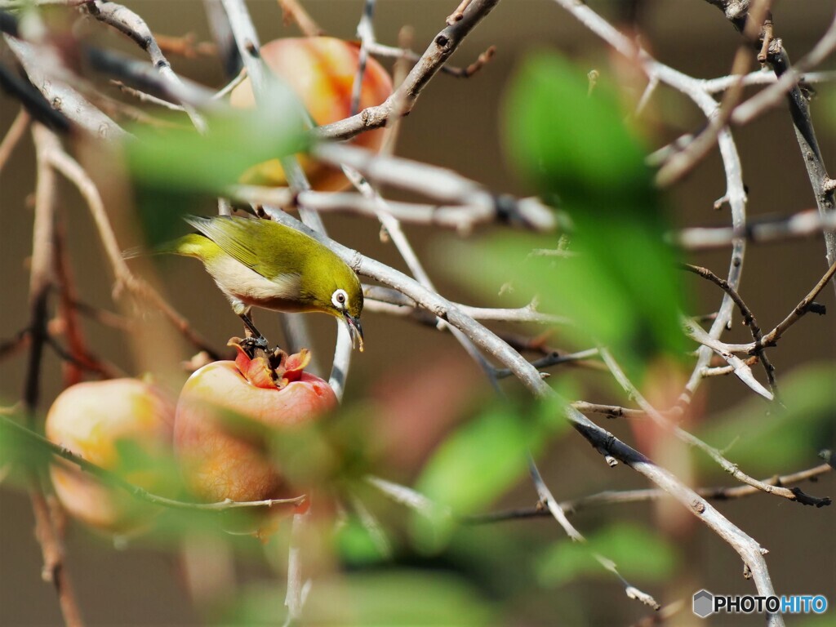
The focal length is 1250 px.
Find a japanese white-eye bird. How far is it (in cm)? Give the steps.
Position in the image: (273, 269)
Edges: (180, 237), (362, 306)
Size in pixels = sqrt((362 - 180)^2 + (306 - 237)^2) = 195 px
True size ≈ 10.0 cm
Distance from the camera = focal length * true size / size in pixels = 1250 * 10.0 / 195 = 64.1 cm
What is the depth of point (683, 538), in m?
0.278
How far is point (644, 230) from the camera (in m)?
0.250
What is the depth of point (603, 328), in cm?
25.7
